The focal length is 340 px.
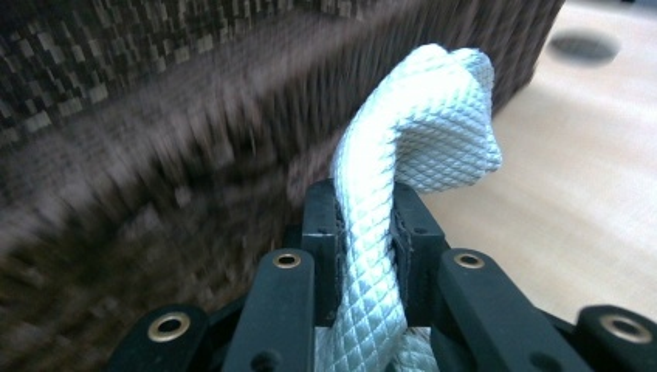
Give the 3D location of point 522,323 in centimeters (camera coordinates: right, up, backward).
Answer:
(3.1, -2.2, -5.3)

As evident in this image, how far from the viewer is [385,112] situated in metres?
0.090

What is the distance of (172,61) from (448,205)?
0.265m

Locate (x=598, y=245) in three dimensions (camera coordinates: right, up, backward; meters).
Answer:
(0.139, -0.031, -0.171)

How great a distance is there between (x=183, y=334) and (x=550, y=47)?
0.347 metres

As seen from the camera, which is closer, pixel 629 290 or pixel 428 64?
pixel 428 64

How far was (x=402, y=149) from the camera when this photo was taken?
3.82 inches

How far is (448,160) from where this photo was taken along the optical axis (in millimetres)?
107

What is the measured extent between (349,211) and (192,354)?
4.8cm

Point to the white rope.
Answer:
[411,130]

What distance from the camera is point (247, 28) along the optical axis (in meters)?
0.326

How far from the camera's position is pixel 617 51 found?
27.2 cm

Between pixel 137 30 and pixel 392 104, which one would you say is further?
pixel 137 30

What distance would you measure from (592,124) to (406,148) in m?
0.203

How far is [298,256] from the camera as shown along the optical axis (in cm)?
7.0

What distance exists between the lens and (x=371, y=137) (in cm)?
8.9

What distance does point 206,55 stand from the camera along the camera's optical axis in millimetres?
306

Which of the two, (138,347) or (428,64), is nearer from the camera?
(138,347)
